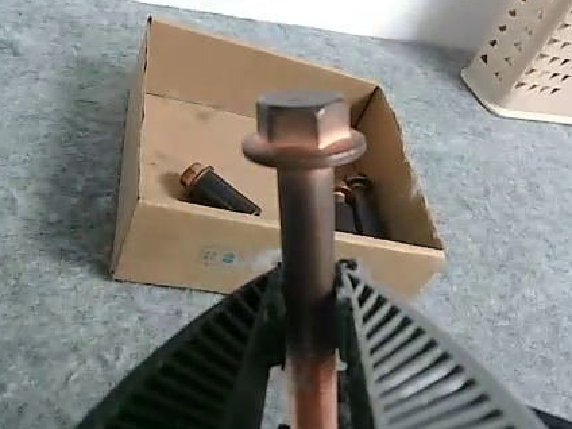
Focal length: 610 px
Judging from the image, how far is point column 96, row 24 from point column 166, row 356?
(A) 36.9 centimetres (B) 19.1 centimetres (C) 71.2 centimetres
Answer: A
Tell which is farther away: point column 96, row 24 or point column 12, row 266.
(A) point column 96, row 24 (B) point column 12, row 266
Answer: A
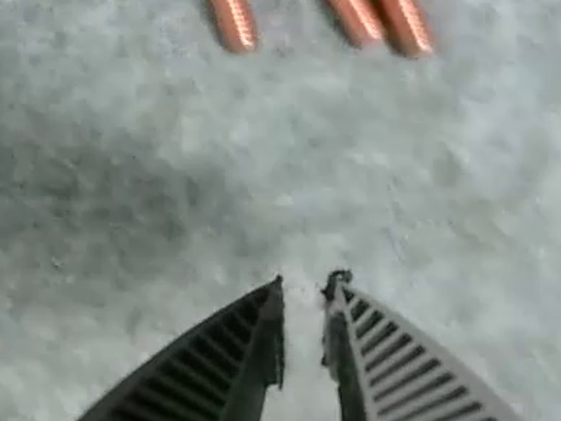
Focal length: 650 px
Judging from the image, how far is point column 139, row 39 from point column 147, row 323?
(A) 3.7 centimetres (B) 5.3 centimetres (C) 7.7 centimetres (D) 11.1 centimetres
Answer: C
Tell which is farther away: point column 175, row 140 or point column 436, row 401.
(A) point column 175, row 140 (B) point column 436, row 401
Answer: A
